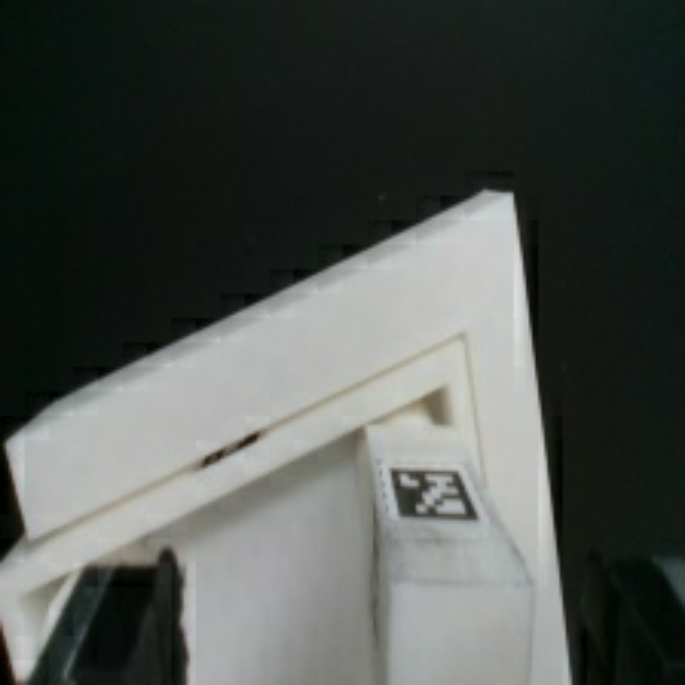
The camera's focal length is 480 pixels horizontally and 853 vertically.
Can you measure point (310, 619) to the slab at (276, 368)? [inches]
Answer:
Approximately 2.7 inches.
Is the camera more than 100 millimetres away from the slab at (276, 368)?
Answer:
yes
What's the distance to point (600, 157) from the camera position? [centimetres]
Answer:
18.5 centimetres from the camera.
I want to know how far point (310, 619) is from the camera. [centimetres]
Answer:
19.6 centimetres from the camera.
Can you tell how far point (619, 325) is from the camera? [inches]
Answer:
Estimated at 7.6 inches.
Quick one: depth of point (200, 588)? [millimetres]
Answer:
Approximately 193 millimetres.
